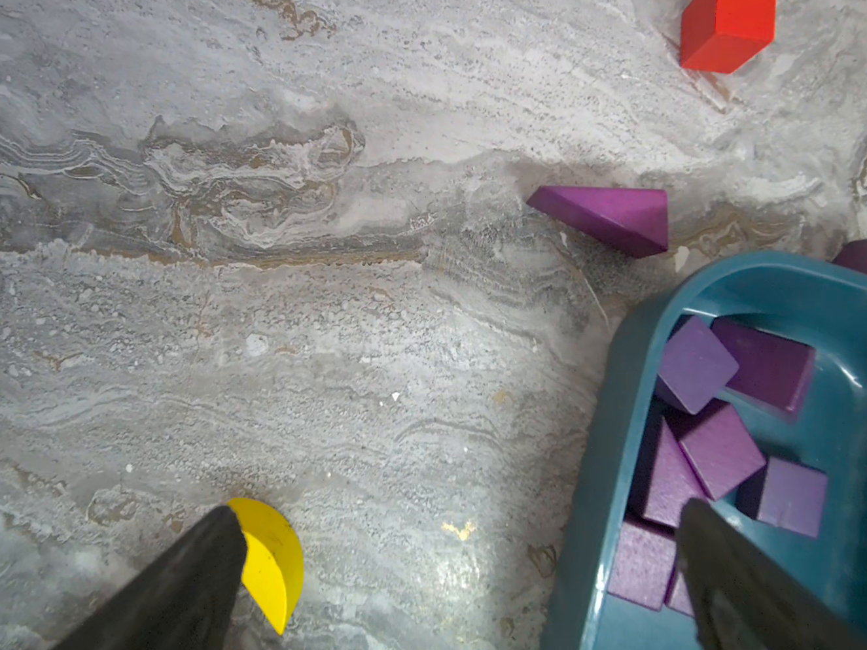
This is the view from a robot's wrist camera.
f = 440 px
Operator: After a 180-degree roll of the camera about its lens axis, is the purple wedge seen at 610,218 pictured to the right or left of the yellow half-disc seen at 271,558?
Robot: Left
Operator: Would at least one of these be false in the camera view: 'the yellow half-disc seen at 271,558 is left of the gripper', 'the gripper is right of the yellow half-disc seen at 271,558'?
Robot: No
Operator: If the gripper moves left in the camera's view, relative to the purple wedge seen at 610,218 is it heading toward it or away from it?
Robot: Away from it
